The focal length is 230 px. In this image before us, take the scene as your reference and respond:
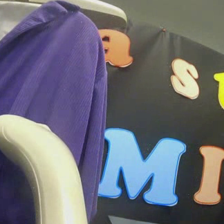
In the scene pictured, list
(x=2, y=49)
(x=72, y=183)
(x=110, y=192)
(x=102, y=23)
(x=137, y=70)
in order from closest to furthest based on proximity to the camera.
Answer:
(x=72, y=183) < (x=2, y=49) < (x=102, y=23) < (x=110, y=192) < (x=137, y=70)

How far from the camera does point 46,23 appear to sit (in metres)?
0.298

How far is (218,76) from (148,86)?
0.465 m

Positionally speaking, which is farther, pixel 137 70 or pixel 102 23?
pixel 137 70

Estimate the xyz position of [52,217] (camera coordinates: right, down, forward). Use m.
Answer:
(-0.031, 0.065, 0.106)

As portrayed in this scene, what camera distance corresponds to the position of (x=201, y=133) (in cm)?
97.2

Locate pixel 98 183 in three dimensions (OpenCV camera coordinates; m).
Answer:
(-0.016, 0.110, 0.292)

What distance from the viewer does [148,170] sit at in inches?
33.06

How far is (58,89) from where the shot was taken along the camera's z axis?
0.278 metres

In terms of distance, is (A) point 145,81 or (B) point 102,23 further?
(A) point 145,81

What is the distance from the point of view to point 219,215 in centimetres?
86.3

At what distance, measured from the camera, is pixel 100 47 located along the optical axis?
1.118ft

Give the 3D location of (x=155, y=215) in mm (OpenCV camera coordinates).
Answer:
(186, 443, 784)

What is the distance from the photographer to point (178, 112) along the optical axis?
0.977m

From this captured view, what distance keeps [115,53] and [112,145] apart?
1.571 ft

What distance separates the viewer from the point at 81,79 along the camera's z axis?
29.4 centimetres

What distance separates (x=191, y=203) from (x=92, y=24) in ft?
2.790

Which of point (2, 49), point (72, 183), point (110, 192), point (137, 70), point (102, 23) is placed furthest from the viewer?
point (137, 70)

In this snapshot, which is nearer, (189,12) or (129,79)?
(129,79)

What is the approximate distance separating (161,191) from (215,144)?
0.380 meters

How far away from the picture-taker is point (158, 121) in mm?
930

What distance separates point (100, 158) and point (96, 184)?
1.62 inches

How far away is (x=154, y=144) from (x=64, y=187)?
79.4 cm
